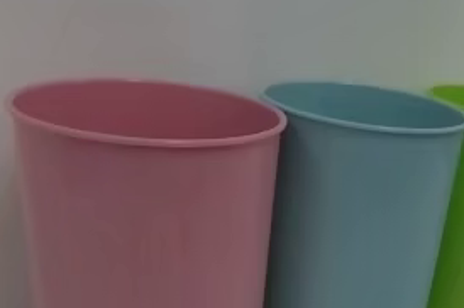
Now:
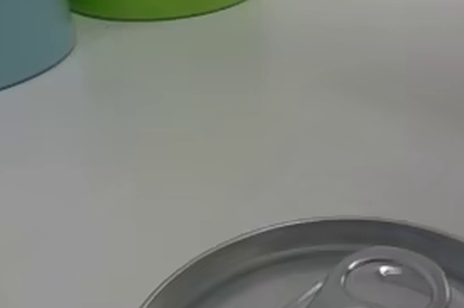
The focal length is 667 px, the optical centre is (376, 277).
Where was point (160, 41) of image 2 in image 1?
out of view
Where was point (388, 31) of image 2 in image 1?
out of view
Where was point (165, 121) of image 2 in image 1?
out of view
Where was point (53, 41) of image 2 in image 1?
out of view
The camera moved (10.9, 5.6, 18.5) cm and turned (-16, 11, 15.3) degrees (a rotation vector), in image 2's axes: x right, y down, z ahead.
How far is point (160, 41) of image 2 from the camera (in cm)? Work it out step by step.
In image 1: out of view, so can't triangulate
Estimated depth ~ 42.8 cm
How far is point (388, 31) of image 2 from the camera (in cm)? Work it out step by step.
In image 1: out of view, so can't triangulate
Estimated depth ~ 44.5 cm
